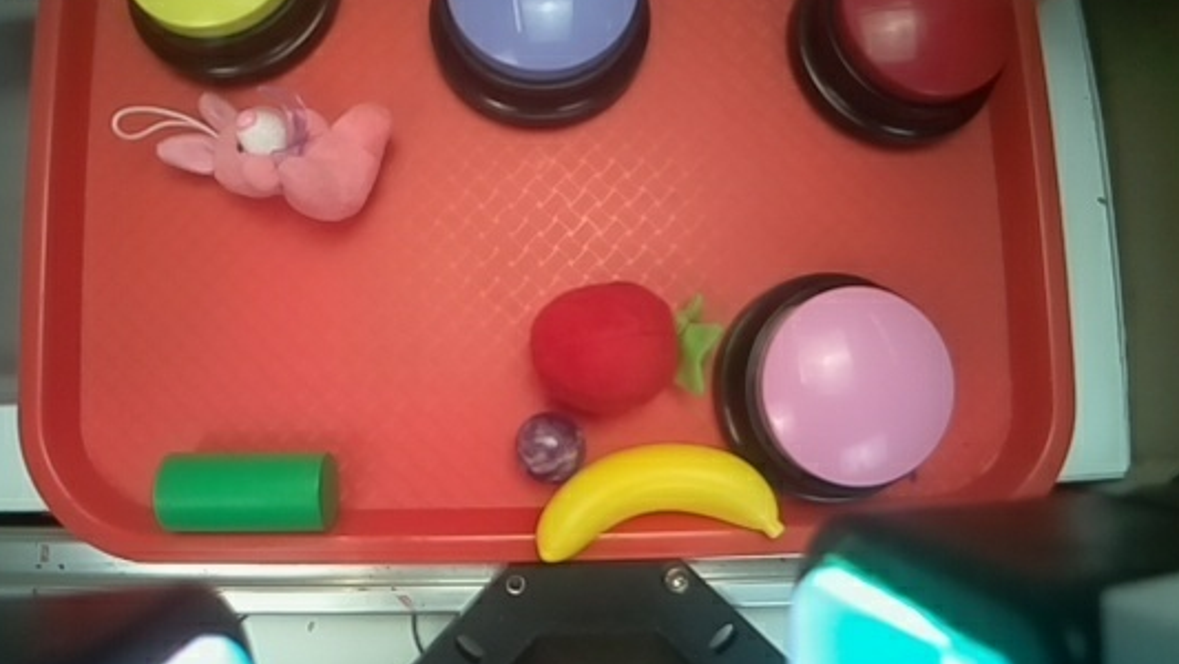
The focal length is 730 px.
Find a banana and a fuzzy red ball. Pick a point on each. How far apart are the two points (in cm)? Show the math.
Banana: at (658, 490), depth ≈ 26.4 cm
Fuzzy red ball: at (602, 346), depth ≈ 25.2 cm
Offset in the image plane ≈ 5.6 cm
Depth offset = 26.4 − 25.2 = 1.2 cm
Distance = √(offset in the image plane² + depth offset²) = √(5.6² + 1.2²) = 5.7 cm
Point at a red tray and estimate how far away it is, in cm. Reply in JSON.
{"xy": [85, 426], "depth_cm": 28.0}
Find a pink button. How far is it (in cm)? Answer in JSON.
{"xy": [852, 384], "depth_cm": 25.2}
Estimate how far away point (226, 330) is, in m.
0.284
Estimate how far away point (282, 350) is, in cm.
28.3
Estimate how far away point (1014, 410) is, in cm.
28.7
